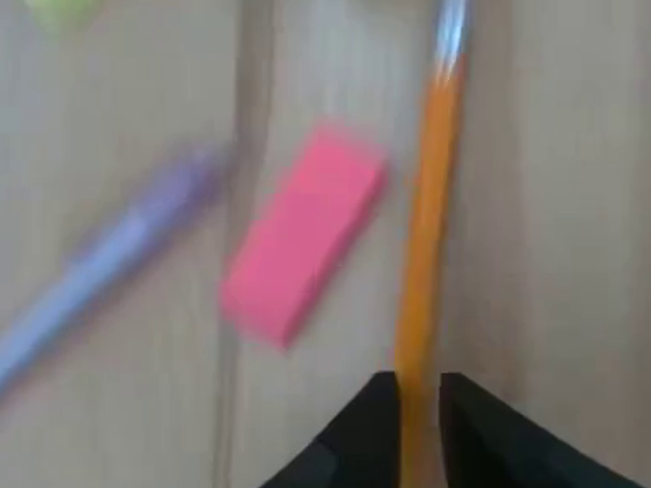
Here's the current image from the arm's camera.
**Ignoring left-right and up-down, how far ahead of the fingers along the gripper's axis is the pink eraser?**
1.0 inches

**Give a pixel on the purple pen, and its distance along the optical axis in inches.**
<54, 325>, 5.2 inches

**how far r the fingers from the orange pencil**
1.3 inches

